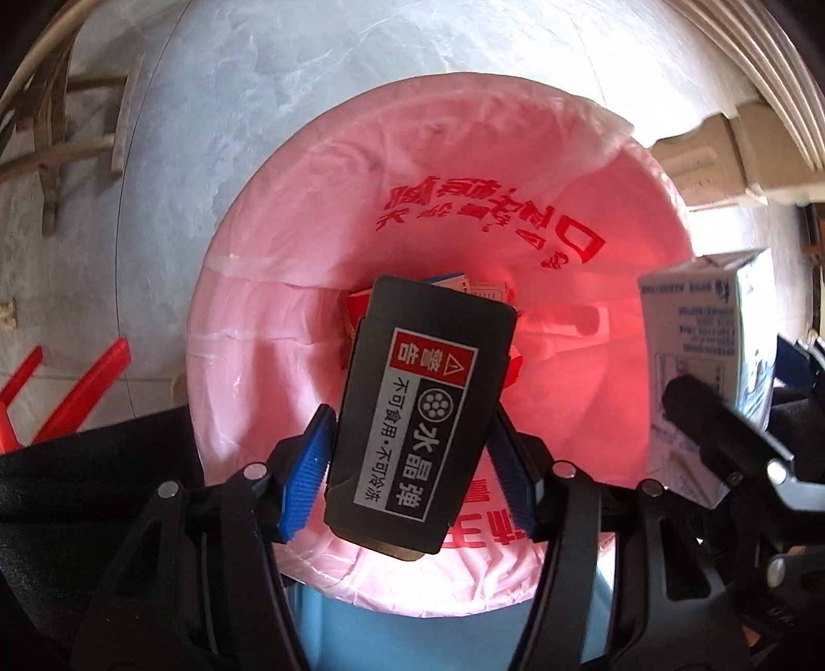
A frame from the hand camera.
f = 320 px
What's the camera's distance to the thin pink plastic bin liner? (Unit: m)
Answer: About 0.164 meters.
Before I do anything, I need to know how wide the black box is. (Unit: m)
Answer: About 0.049 meters.
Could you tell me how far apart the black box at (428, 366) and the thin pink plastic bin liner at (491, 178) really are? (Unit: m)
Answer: About 0.125 meters.
